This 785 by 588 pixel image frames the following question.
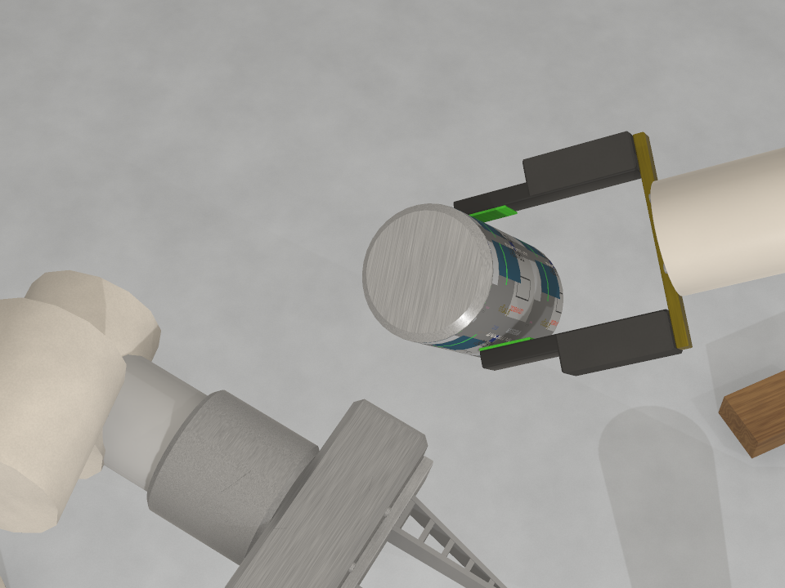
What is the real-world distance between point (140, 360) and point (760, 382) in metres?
0.484

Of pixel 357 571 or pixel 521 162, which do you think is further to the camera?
pixel 521 162

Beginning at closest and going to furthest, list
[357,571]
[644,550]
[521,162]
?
[357,571], [644,550], [521,162]

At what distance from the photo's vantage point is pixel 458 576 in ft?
2.272

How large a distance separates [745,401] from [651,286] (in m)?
0.127

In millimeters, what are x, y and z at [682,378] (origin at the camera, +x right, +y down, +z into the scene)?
(208, 61, 1027)

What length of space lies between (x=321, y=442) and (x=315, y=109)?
31.9 cm

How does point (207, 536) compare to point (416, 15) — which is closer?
point (207, 536)

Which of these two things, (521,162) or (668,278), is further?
(521,162)

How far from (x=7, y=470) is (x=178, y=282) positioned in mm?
491

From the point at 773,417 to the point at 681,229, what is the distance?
0.369m

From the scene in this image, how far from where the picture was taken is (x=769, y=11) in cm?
126.2

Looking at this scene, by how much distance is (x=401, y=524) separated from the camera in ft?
2.280

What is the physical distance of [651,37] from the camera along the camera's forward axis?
1.239 meters

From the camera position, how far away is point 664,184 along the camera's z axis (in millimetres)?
673

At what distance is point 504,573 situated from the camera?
93.3 centimetres

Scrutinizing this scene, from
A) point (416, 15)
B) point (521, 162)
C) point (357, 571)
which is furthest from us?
point (416, 15)

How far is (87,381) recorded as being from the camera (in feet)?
2.043

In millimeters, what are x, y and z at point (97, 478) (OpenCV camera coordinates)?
(-200, 125, 971)

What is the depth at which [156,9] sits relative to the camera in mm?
1253

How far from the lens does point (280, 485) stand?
0.665 m

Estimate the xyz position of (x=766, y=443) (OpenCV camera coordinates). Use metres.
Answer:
(0.255, 0.102, 0.979)

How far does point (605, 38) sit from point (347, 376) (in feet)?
1.355
